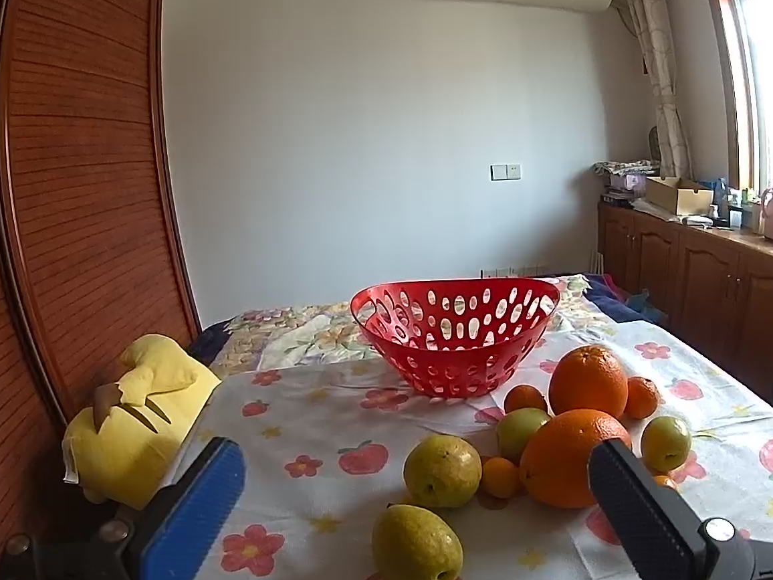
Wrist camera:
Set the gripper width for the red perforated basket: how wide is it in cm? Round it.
roughly 17 centimetres
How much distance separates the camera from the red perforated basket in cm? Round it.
roughly 58 centimetres
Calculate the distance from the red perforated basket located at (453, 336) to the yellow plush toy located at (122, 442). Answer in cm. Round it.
roughly 53 centimetres
